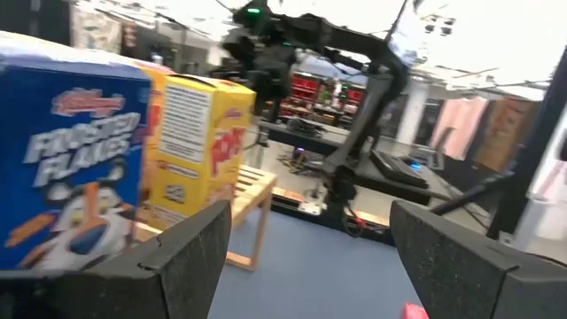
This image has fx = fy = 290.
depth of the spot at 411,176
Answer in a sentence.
In camera coordinates, the spot at 411,176 has a depth of 1071 mm.

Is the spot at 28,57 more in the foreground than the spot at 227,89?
Yes

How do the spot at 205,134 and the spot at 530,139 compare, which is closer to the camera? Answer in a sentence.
Comparing the spot at 205,134 with the spot at 530,139, the nearer to the camera is the spot at 205,134.

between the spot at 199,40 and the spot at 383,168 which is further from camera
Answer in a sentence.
From the camera's viewpoint, the farther of the spot at 199,40 and the spot at 383,168 is the spot at 199,40.

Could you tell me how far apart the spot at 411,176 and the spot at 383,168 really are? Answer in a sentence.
From the spot at 411,176 to the spot at 383,168 it is 114 mm.

